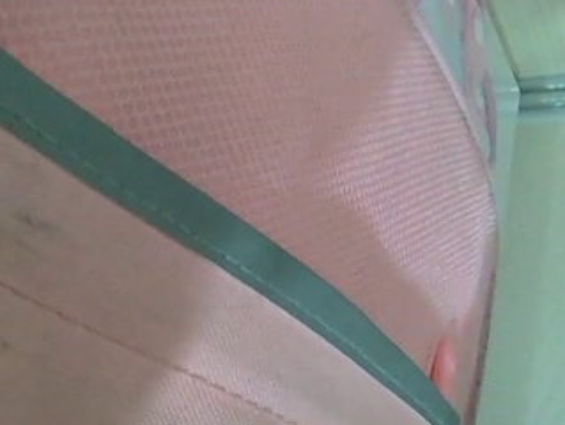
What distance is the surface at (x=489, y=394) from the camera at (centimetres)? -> 73.0
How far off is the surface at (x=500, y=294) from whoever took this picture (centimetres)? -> 76.7
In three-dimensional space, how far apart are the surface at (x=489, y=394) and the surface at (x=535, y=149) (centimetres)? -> 27.9
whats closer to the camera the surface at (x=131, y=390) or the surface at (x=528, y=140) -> surface at (x=131, y=390)
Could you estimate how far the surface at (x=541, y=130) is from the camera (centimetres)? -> 82.6
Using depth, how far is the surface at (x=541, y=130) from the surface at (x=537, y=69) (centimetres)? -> 6.9
